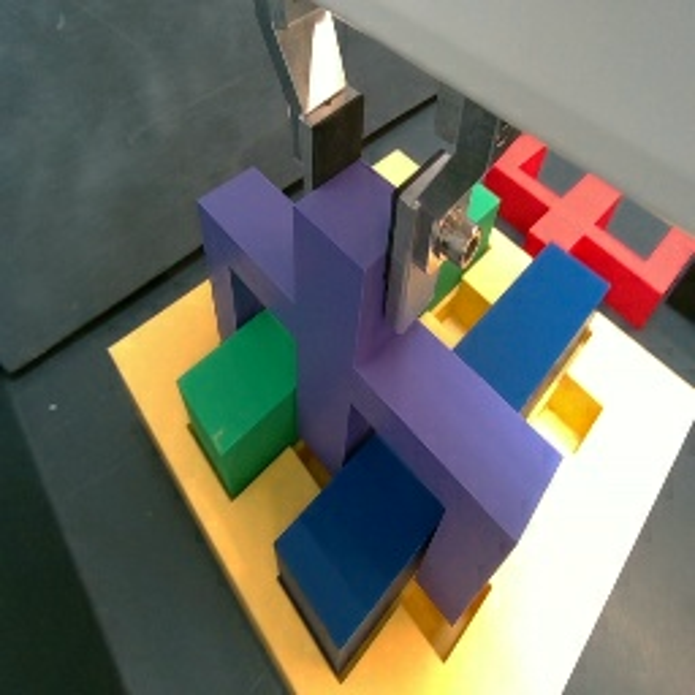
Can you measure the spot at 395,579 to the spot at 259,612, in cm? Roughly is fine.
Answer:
It comes to 6 centimeters.
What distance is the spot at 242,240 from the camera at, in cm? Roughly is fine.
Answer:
About 17 centimeters from the camera.
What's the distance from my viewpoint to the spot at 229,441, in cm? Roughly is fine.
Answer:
Roughly 17 centimeters from the viewpoint.
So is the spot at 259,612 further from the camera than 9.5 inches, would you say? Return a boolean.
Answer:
False
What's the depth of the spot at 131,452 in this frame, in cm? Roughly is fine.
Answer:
I'd say 26 centimeters.
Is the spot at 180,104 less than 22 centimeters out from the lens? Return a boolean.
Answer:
False
